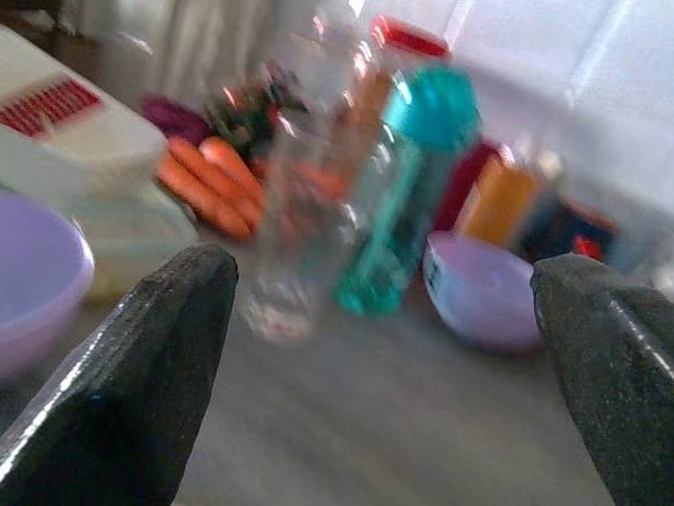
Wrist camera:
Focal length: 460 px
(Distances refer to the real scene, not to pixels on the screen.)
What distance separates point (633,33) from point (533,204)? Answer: Around 230 millimetres.
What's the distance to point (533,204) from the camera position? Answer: About 493 millimetres.
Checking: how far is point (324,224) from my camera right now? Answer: Roughly 287 millimetres.
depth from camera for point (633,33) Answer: 502 millimetres from the camera.
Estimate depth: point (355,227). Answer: Looks like 291 millimetres.
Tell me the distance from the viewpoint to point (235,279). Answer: 98 millimetres or so.
